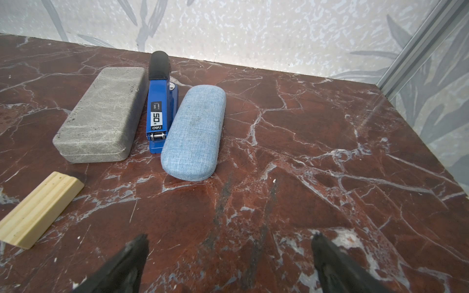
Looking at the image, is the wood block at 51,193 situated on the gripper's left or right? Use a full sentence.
With respect to the fingers, the wood block at 51,193 is located on the left.
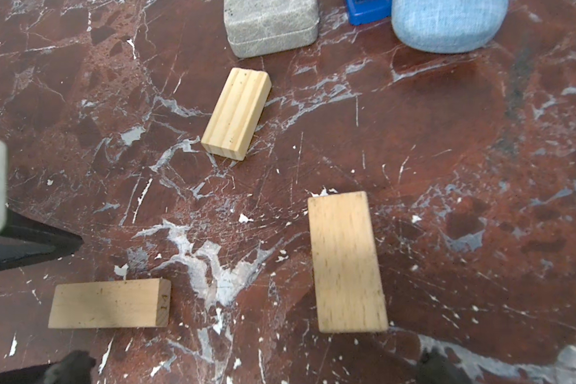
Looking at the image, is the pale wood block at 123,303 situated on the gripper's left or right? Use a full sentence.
With respect to the fingers, the pale wood block at 123,303 is located on the left.
